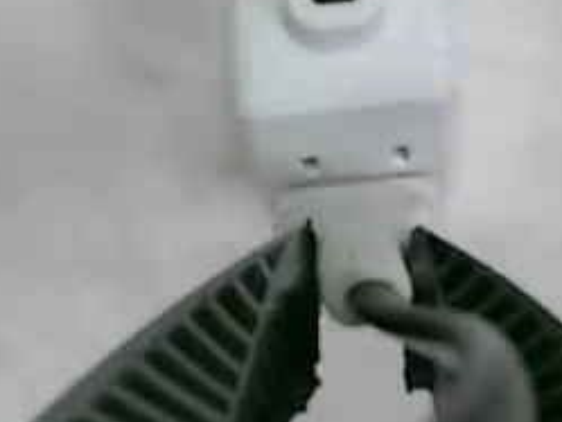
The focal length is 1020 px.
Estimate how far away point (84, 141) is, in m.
0.17
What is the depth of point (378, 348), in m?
0.19
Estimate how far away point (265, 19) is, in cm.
12.6
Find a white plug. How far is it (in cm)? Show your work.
Location: (344, 89)
Edge pixels: (338, 3), (358, 282)
Apparent span = sqrt((358 - 338)^2 + (282 - 3)^2) = 280 px
True span ≈ 3.3 cm
Depth = focal length * true span / apparent span = 1020 * 3.3 / 280 = 12.0 cm
